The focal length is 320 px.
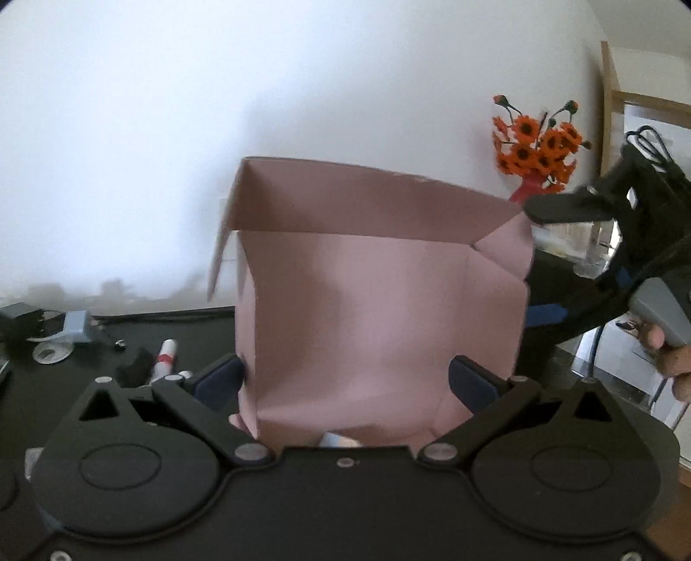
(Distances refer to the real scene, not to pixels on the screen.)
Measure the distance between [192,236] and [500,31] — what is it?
89.2cm

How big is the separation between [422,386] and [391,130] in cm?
46.5

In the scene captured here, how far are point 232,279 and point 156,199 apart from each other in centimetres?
16.6

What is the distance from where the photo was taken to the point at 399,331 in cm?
22.0

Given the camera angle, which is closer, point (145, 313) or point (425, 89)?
point (145, 313)

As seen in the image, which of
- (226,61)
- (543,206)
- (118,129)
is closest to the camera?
(543,206)

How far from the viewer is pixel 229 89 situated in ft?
1.223

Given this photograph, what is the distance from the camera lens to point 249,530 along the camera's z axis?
0.038 meters

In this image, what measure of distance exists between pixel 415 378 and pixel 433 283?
0.072 metres

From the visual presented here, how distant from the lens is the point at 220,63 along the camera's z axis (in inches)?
13.81

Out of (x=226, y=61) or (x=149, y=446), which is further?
(x=226, y=61)

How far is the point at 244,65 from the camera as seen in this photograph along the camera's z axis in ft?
1.212

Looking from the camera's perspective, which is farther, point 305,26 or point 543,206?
point 305,26

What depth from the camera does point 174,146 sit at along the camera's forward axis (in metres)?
0.361

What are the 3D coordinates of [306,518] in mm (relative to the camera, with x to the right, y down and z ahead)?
(-6, 39, 42)

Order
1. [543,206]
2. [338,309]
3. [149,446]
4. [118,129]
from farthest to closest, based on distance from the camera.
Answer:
[118,129] > [338,309] > [543,206] > [149,446]

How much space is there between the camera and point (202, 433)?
6.4cm

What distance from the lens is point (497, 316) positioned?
0.210 meters

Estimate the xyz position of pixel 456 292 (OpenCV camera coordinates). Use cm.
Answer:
(8.3, 0.8, 23.2)

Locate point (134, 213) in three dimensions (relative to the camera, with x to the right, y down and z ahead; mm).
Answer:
(-283, -92, 361)

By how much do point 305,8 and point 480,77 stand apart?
1.494 ft

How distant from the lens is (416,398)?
23.3cm

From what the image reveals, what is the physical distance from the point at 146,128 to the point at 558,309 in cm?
49.9
